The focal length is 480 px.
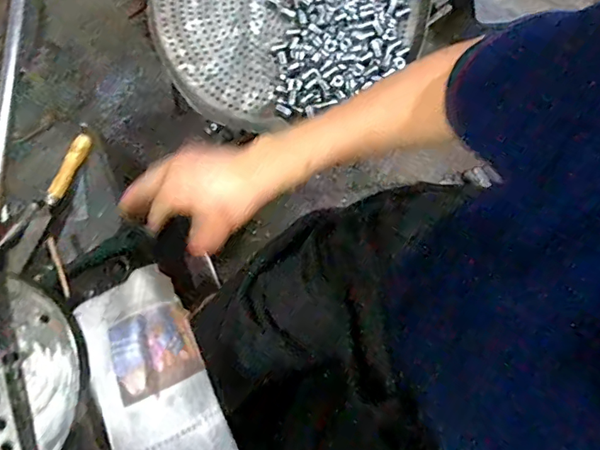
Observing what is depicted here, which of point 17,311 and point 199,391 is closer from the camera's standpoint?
point 17,311

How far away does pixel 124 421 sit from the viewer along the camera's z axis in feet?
1.656

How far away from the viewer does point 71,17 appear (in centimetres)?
135.6

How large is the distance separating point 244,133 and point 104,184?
0.615ft

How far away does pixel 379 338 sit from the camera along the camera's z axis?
1.808 ft

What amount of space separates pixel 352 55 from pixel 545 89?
35.1 centimetres

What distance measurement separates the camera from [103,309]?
0.534m

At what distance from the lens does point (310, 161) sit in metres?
0.405

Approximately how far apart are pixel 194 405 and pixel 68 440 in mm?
147

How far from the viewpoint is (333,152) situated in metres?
0.404

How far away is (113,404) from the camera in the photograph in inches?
19.87

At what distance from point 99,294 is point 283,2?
0.449 m

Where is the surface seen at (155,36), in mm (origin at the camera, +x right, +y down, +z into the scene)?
(-194, -255, 617)

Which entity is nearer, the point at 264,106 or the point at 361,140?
the point at 361,140

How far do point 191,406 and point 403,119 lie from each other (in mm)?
374

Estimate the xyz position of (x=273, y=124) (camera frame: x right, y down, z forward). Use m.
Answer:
(-0.035, -0.136, 0.625)

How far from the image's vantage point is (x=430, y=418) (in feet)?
1.698

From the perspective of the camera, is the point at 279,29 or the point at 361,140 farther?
the point at 279,29

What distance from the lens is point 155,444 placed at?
512 mm

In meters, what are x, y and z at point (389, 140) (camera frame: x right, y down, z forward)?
(0.076, -0.074, 0.401)

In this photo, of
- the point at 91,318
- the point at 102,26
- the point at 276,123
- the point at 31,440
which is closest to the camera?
the point at 31,440

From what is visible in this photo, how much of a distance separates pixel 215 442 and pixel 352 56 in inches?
19.10

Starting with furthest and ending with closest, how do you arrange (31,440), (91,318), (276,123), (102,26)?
(102,26) > (276,123) > (91,318) > (31,440)
